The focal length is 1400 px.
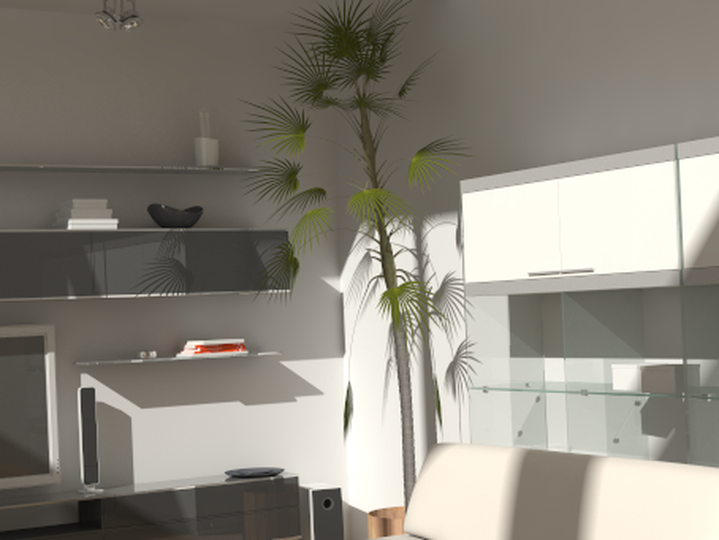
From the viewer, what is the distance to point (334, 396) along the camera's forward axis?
7.29 m

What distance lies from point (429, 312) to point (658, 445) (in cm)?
157

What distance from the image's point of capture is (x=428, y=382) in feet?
21.9

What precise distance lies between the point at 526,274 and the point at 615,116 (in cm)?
74

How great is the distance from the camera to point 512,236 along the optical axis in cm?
549

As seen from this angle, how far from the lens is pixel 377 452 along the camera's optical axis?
7.06 m

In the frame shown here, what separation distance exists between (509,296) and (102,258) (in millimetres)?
1847

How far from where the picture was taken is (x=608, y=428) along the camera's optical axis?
5.33 metres

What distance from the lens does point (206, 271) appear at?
260 inches

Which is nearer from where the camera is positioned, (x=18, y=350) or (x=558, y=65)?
(x=558, y=65)

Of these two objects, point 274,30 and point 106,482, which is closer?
point 106,482

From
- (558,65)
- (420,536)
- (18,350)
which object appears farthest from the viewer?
(18,350)

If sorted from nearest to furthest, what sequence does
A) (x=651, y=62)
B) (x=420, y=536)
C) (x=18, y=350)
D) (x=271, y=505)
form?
(x=420, y=536) → (x=651, y=62) → (x=18, y=350) → (x=271, y=505)

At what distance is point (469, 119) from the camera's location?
20.9 feet

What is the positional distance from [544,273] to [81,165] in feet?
7.52

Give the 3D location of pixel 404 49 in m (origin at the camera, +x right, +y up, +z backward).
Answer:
(0.22, 1.06, -6.79)

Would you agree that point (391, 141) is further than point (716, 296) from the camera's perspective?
Yes

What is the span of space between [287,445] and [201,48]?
2.04 meters

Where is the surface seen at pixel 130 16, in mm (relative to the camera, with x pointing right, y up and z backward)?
(-998, 1103, -6123)

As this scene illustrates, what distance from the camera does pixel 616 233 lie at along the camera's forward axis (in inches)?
197

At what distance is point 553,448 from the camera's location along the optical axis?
549 cm

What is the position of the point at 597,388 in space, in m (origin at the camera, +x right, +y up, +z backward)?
(0.89, -0.45, -5.29)

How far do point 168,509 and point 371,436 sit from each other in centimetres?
119
